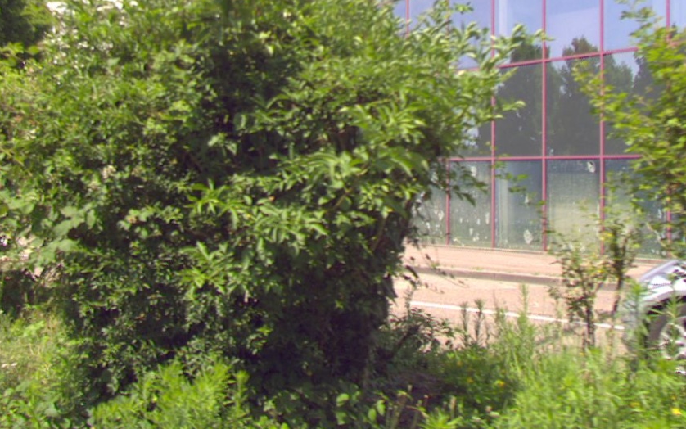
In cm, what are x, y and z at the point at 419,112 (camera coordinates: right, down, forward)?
(30, -39, 324)

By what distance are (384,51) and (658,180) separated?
1.50 meters

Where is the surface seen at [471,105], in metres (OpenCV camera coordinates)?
(0.48, -0.40, 3.14)

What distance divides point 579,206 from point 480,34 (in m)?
1.19

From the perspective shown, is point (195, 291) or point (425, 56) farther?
point (195, 291)

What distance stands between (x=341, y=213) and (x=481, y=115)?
0.69m

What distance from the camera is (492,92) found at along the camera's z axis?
9.82ft

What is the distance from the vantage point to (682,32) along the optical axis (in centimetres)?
386

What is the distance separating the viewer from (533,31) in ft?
10.3

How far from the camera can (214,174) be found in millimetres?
3462

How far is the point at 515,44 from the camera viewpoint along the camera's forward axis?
308 centimetres

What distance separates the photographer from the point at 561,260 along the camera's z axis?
3884 mm

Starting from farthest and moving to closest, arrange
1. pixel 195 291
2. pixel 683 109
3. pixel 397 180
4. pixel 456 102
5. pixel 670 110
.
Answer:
pixel 195 291, pixel 670 110, pixel 683 109, pixel 456 102, pixel 397 180

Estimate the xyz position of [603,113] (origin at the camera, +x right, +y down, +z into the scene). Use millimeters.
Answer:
(1106, -425, 3587)

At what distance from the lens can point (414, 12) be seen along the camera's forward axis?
311 cm

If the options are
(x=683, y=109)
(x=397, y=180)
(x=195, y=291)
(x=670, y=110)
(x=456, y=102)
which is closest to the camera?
(x=397, y=180)

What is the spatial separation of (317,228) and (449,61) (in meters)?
0.80

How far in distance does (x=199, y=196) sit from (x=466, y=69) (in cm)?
121

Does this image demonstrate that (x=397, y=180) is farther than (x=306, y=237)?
No

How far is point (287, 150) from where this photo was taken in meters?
3.57

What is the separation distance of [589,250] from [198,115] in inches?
69.6

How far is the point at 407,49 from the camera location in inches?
128
